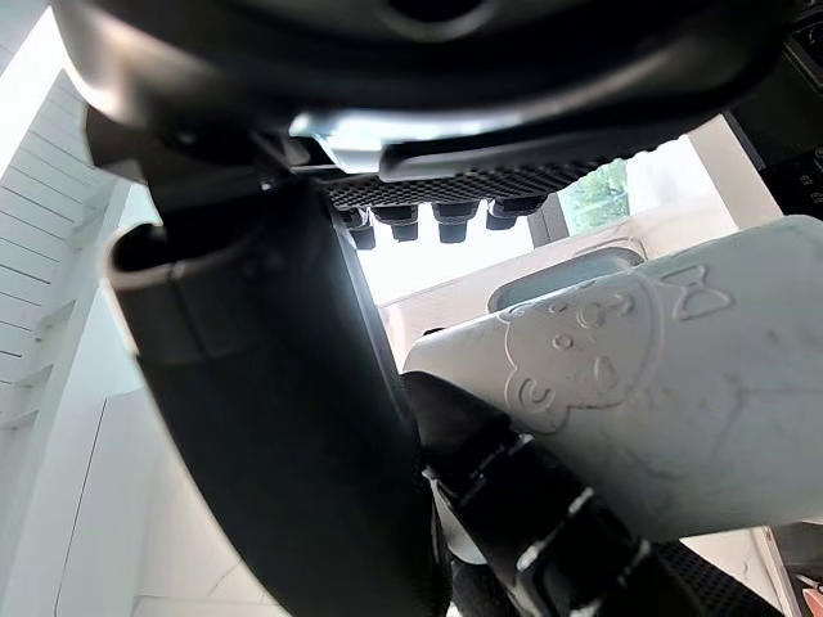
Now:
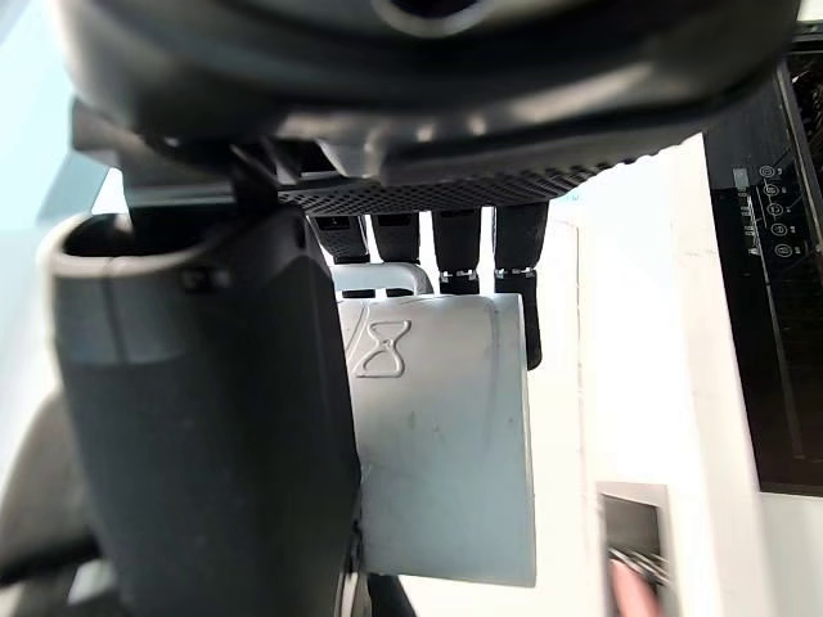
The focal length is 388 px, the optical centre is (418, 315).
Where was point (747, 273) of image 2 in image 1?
out of view
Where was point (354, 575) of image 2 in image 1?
out of view
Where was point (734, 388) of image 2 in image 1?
out of view
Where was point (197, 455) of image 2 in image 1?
on the gripper
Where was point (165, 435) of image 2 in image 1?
on the gripper
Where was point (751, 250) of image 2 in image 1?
out of view
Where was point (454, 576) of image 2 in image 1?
out of view
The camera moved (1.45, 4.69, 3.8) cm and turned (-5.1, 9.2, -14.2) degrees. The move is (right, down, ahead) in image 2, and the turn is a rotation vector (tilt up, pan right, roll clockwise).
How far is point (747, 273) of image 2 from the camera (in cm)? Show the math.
In image 1: out of view, so can't triangulate
Depth: about 40.2 cm
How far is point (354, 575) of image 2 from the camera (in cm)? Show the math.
In image 1: out of view, so can't triangulate
Depth: about 8.0 cm
